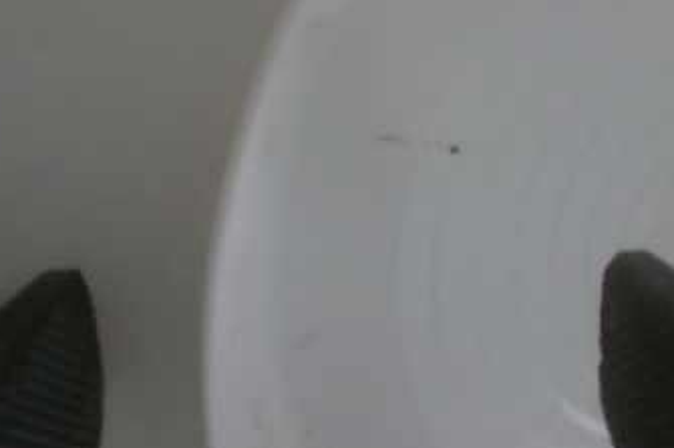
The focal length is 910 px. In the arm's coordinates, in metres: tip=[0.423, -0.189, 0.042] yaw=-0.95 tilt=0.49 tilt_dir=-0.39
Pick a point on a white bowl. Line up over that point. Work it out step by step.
White bowl: at (644, 41)
Going straight down, the gripper lands at: (319, 294)
Gap right in the picture ≈ 0.058 m
Gap up in the picture ≈ 0.033 m
Picture right, in the arm's axes = (cos(yaw), sin(yaw)) = (cos(-0.95), sin(-0.95)) = (0.582, -0.813)
Picture up, in the arm's axes = (-sin(yaw), cos(yaw)) = (0.813, 0.582)
Move = gap right · picture right + gap up · picture up = 0.058 · (0.582, -0.813) + 0.033 · (0.813, 0.582) = (0.061, -0.028) m
Goal = tip + move = (0.423, -0.189) + (0.061, -0.028) = (0.484, -0.217) m
Length of the move = √(0.061² + (-0.028)²) = 0.067 m
Lined up to begin with (within 0.02 m)? 0.067 ≥ 0.02, so no
